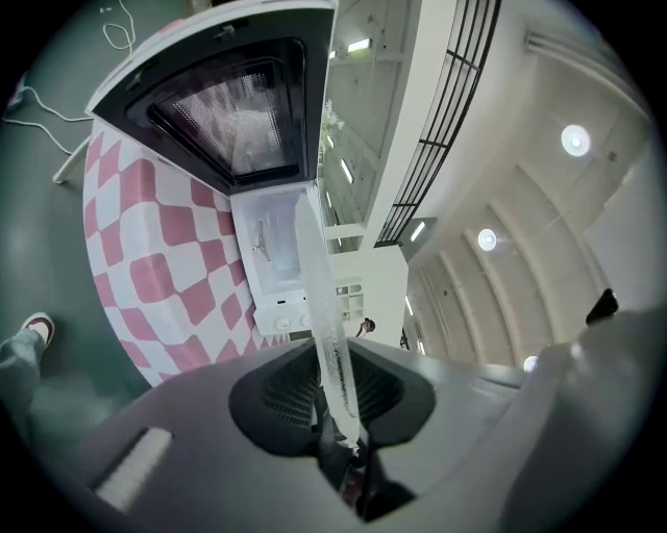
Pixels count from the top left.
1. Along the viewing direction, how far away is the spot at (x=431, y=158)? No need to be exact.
206 centimetres
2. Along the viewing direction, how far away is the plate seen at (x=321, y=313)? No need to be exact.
10 centimetres
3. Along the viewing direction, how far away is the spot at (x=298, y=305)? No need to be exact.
45 centimetres
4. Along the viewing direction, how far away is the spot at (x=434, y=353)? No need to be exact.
407 centimetres
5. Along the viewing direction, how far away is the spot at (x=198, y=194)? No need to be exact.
23 centimetres
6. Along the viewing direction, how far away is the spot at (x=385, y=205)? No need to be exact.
276 centimetres
